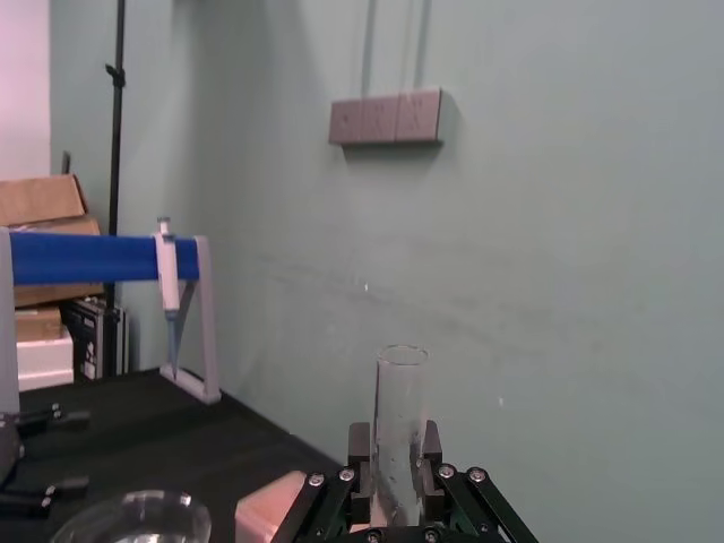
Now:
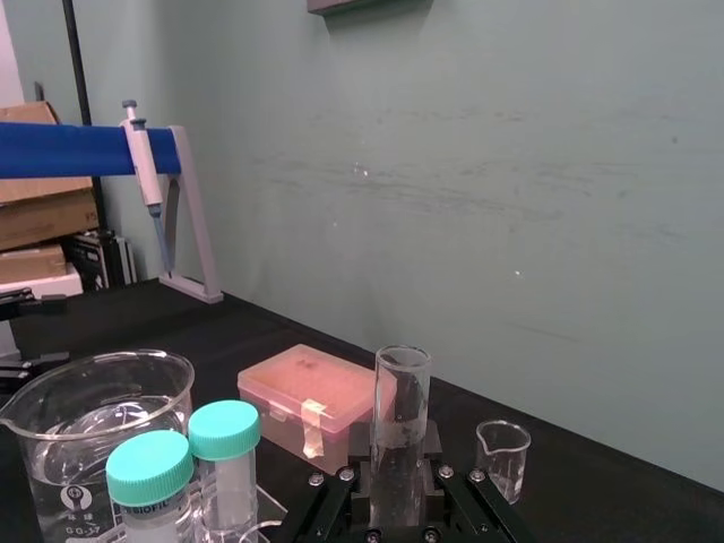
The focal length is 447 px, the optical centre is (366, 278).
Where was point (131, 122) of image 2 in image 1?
[163, 236]
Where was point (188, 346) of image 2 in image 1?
[187, 452]
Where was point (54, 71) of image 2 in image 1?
[84, 146]
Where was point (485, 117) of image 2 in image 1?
[478, 256]
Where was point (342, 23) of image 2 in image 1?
[358, 155]
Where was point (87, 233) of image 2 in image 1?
[88, 299]
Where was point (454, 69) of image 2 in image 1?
[453, 211]
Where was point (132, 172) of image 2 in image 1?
[156, 278]
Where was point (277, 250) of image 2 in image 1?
[274, 343]
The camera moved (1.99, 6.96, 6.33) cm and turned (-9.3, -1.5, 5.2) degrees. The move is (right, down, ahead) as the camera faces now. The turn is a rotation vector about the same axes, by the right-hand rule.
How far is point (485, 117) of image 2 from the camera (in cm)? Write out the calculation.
Match in image 1: (478, 256)
Lens distortion: small
With the camera's turn undone = (478, 256) rotated by (9.3, 1.5, -5.2) degrees = (487, 171)
Parallax in y = 171 − 117 = 54 px
Pixels from centre = 171 − 278 = -107 px
Depth = (focal length × move down − pixels from centre × move ahead) / parallax = (447 × 6.96 − (-107) × 6.33) / 54 = (3111.12 − (-677.31)) / 54 = 3788.43 / 54 = 70.2 cm
